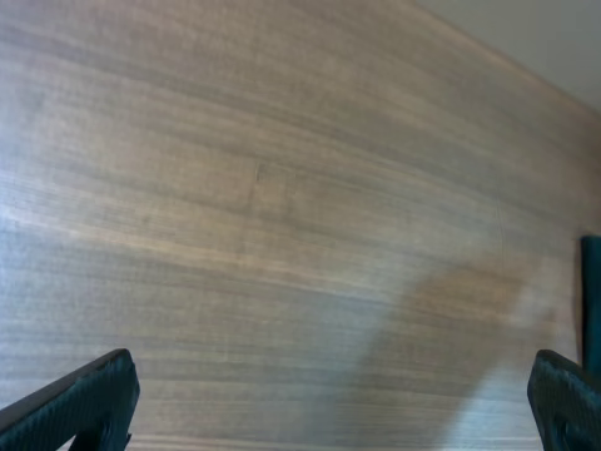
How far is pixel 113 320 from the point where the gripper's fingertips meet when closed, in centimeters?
23.9

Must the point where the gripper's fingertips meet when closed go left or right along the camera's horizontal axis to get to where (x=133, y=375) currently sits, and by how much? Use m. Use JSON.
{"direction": "left", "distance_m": 0.047}

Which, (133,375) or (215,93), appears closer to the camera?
(133,375)

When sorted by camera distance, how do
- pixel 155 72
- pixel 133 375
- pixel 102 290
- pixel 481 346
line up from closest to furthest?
pixel 133 375, pixel 102 290, pixel 155 72, pixel 481 346

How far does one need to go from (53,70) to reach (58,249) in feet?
0.439

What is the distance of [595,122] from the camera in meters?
0.629

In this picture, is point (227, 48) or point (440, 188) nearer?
point (227, 48)

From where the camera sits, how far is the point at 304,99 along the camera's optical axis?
399mm

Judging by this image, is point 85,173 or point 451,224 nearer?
point 85,173

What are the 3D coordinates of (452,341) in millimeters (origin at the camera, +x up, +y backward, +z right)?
(-119, -404, 157)

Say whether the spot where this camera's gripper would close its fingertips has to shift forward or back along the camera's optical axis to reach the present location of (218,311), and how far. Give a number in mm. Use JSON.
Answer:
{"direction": "forward", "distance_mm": 224}

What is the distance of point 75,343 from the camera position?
0.278 m

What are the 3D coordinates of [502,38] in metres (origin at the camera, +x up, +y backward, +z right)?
(0.257, -0.531, 0.277)

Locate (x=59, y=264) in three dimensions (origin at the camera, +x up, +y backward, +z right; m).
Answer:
(-0.026, -0.285, -0.160)

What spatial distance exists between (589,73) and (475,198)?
1.012 feet

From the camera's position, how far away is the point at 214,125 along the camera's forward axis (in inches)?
13.94

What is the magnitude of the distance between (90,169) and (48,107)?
0.173 ft

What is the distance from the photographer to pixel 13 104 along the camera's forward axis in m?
0.297

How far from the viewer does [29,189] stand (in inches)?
11.36

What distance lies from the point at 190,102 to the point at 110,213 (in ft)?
0.376

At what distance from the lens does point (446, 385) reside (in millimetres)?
389

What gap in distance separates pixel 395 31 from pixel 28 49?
14.40 inches

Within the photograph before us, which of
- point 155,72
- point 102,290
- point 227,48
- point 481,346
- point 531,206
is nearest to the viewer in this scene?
point 102,290

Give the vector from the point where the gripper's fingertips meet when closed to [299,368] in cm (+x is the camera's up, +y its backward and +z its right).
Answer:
(-8.4, -23.9, -0.8)

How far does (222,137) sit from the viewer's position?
0.354 m

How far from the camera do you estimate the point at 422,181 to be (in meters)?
0.439

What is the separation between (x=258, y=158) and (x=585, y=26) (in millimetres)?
466
